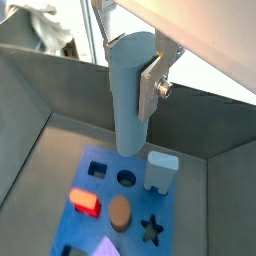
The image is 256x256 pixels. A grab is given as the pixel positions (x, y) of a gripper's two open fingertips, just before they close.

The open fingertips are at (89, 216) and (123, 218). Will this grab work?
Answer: No

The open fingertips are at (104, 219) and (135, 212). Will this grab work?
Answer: Yes

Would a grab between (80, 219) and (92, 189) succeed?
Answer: Yes

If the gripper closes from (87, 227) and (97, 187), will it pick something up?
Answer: Yes

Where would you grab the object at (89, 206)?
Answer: [[82, 218], [90, 190]]

